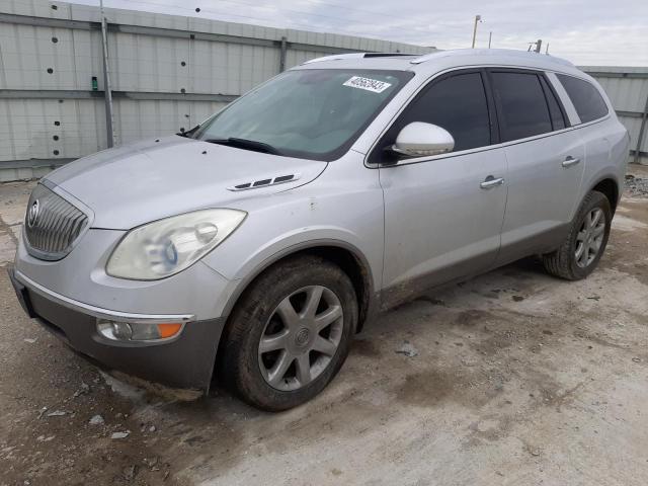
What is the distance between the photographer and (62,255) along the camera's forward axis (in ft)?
7.53

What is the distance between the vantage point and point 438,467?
2.37m

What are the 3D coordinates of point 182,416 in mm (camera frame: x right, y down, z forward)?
(-726, 893, 2684)

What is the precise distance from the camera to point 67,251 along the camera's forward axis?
2.28m

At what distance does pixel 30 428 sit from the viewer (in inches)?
100

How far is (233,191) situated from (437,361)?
1.73 metres

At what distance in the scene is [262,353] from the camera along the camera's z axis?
8.25ft

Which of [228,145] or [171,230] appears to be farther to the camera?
[228,145]

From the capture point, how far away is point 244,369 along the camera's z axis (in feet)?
7.88

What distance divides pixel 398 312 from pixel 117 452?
2193 mm

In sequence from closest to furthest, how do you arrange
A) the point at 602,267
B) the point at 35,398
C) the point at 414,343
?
1. the point at 35,398
2. the point at 414,343
3. the point at 602,267

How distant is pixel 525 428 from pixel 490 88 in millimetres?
2166

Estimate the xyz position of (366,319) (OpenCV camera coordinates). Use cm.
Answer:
(24, 44, 298)

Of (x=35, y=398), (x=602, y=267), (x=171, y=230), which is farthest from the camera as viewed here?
(x=602, y=267)

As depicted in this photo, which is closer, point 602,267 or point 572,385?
point 572,385

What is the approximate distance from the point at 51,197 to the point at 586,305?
12.8ft

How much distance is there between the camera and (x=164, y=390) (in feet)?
7.79

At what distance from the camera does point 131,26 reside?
7906 millimetres

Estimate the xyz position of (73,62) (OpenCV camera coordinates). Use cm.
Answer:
(-367, -265, 765)

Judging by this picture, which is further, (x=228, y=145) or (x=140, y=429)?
(x=228, y=145)

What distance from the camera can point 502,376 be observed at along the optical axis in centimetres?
312

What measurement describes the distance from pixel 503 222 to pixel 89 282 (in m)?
2.62

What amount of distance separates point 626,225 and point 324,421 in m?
6.03
